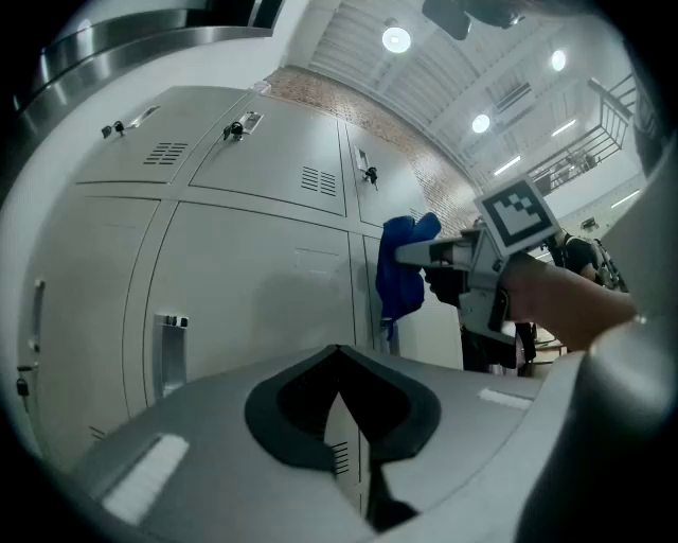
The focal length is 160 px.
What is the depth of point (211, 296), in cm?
15.0
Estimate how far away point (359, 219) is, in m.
0.293
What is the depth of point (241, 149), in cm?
22.4
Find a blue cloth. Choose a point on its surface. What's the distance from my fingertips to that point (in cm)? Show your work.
Where the fingertips would meet: at (350, 343), depth ~ 11.0 cm
Blue cloth: at (400, 277), depth ~ 21.8 cm
Ahead = object depth - fingertip depth = 21.8 - 11.0 = 10.8 cm
Right of the fingertips ~ 7.9 cm
Down from the fingertips ~ -4.2 cm
Distance = sqrt(ahead**2 + right**2 + down**2) = sqrt(10.8**2 + 7.9**2 + (-4.2)**2) = 14.0 cm
